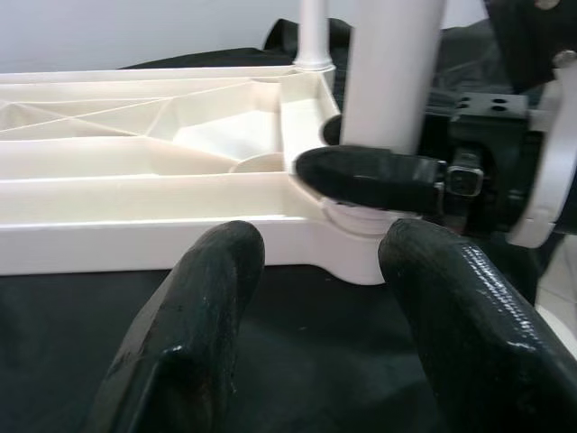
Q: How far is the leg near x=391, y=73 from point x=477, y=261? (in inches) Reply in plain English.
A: 3.5 inches
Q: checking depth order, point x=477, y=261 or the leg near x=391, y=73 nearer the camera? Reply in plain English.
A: Point x=477, y=261, I think.
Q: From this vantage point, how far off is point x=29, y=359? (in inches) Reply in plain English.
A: Looks like 6.4 inches.
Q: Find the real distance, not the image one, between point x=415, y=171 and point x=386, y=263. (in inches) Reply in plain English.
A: Roughly 2.0 inches.
